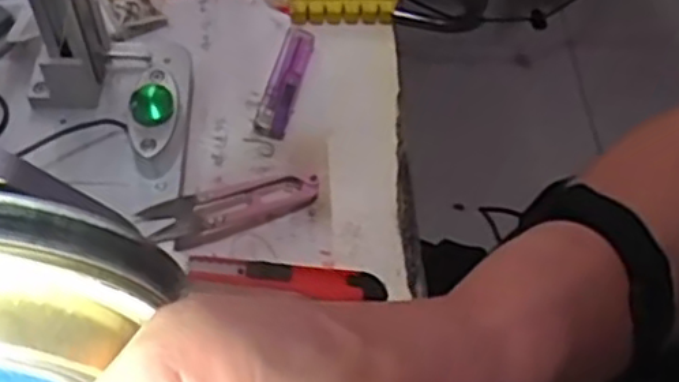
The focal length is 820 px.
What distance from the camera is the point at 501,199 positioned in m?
1.566

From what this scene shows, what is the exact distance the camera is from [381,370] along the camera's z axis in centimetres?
22.0

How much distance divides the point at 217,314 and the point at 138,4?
0.338 metres

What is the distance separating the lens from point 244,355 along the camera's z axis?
8.44 inches

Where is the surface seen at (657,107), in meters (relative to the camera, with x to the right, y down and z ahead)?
(0.564, -0.154, 1.534)

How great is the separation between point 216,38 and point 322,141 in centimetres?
10.1

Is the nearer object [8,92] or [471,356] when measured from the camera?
[471,356]

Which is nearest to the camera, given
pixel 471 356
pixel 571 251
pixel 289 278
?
pixel 471 356

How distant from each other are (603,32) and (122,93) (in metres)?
1.183

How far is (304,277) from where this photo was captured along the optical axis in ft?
1.406

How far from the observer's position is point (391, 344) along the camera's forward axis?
22.8 cm

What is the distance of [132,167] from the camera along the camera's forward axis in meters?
0.440

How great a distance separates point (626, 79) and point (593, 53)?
0.272ft

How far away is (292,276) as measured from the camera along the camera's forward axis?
1.402 ft

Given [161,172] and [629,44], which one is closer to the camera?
[161,172]

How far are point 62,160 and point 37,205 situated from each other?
0.721 ft

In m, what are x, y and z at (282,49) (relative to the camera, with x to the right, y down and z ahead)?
(-0.036, -0.089, 0.507)

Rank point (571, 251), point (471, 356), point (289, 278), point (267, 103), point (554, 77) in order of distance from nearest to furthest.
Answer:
point (471, 356) < point (571, 251) < point (289, 278) < point (267, 103) < point (554, 77)

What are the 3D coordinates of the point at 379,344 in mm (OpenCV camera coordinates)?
(10, 40, 226)

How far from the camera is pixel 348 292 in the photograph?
17.04 inches

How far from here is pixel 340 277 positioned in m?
0.437

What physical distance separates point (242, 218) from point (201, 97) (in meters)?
0.089

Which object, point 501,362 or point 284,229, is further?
point 284,229
